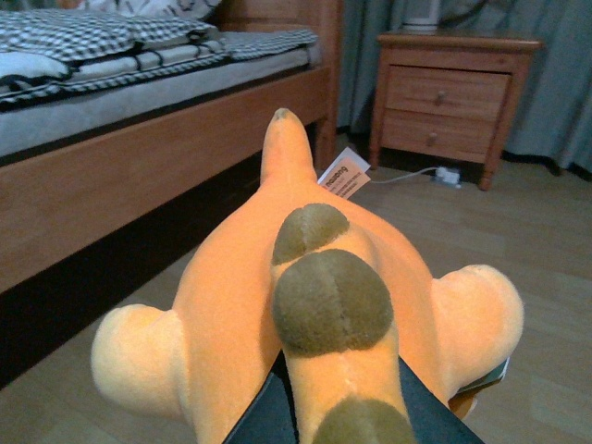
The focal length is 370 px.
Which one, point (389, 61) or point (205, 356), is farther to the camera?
point (389, 61)

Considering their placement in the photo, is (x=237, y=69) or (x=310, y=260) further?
(x=237, y=69)

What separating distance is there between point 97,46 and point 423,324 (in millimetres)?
744

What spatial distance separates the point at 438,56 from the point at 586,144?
2.371 ft

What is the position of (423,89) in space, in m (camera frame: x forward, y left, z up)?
(1.476, -0.513, 0.551)

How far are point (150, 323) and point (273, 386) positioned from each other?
9.1cm

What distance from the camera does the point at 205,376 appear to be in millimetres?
116

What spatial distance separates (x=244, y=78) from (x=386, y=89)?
0.829m

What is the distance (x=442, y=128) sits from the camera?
150.9 centimetres

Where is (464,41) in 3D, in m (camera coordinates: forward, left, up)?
(1.332, -0.617, 0.676)

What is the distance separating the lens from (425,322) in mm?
134

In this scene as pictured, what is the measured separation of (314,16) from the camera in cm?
115.4

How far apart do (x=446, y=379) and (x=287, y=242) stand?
93mm

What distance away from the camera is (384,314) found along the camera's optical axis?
0.067 meters

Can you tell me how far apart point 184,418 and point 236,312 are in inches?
1.86

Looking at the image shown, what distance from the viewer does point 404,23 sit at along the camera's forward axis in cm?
157.3

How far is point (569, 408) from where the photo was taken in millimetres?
654

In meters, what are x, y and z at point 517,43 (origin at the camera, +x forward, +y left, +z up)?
(1.270, -0.772, 0.638)

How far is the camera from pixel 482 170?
1.555 meters

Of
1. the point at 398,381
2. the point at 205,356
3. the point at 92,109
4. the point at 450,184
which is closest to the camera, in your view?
the point at 398,381

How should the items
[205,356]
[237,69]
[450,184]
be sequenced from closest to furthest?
1. [205,356]
2. [237,69]
3. [450,184]

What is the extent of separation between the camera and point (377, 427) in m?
0.056

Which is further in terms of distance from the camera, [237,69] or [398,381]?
[237,69]
